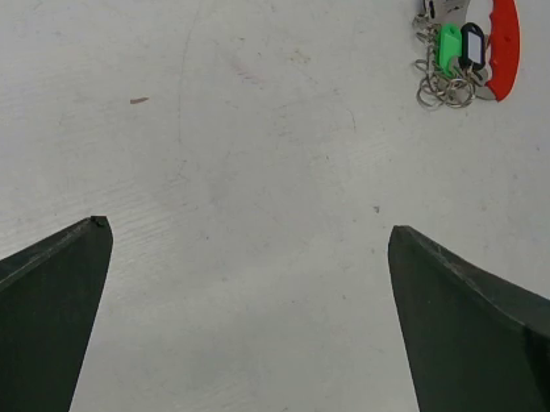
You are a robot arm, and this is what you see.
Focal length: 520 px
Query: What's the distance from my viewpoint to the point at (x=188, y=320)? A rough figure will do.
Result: 33 cm
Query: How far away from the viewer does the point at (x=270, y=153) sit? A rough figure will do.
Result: 37 cm
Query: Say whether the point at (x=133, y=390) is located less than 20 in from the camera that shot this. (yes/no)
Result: Yes
